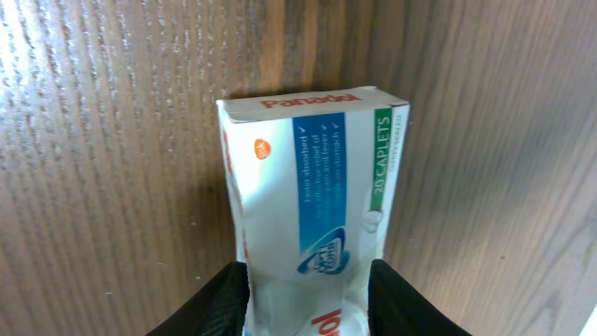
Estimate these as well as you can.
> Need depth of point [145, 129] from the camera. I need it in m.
0.089 m
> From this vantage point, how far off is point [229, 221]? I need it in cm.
11.1 cm
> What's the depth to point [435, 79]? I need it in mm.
121 mm
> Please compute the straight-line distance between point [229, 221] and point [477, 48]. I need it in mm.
120 mm
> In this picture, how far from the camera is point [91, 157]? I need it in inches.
3.4 in
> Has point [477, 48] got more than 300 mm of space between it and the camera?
no
